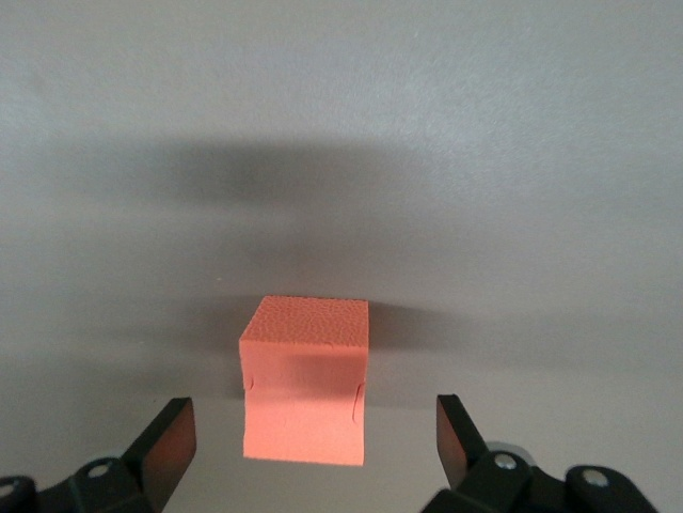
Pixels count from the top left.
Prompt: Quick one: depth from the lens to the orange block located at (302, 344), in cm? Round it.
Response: 19 cm.

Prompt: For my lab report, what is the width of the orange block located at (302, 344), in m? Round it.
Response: 0.06 m.

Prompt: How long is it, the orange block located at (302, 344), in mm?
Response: 86 mm.

